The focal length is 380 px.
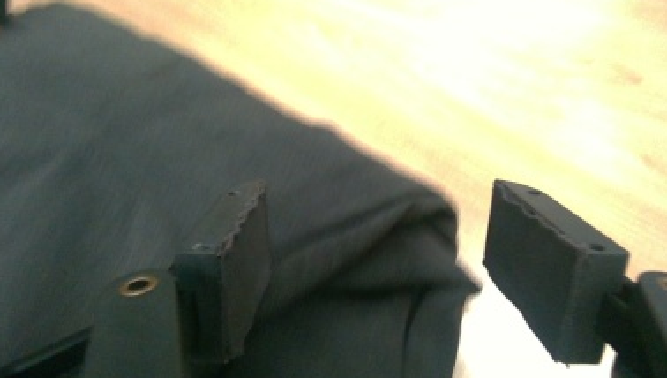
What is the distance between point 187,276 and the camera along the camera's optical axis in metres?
0.068

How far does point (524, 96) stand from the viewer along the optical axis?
0.203m

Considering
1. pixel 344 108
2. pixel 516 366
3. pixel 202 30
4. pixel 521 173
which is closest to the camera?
pixel 516 366

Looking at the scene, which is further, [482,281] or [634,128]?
[634,128]

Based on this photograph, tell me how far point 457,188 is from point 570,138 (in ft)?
0.209

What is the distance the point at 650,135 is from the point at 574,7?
104 millimetres

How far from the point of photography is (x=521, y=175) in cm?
17.8

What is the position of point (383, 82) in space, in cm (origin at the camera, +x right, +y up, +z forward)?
(3.0, 6.2, 22.3)

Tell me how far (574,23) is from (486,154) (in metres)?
0.117

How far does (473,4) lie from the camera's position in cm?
25.0

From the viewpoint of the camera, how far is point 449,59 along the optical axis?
225 millimetres

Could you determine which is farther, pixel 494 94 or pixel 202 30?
pixel 202 30

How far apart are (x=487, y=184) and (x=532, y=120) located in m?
0.047

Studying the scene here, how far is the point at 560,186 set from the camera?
0.172 metres

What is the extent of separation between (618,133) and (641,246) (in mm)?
60

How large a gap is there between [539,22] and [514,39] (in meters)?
0.024

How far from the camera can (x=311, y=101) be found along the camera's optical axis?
22.3 centimetres

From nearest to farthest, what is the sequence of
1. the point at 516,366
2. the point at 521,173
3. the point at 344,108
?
1. the point at 516,366
2. the point at 521,173
3. the point at 344,108

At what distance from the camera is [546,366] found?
0.137 m

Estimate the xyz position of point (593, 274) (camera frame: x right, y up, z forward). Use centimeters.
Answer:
(4.5, -1.5, 6.5)

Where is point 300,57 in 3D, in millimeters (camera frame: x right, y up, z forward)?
(-21, 84, 245)

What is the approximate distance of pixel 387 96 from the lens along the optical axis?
217mm

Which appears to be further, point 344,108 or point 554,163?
point 344,108
